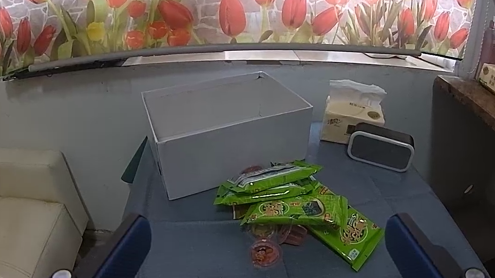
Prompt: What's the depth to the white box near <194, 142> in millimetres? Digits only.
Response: 425

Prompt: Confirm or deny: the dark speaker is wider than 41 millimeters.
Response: yes

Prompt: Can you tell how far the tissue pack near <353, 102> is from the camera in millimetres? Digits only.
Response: 615

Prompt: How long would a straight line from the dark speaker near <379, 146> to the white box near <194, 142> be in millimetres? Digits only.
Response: 359

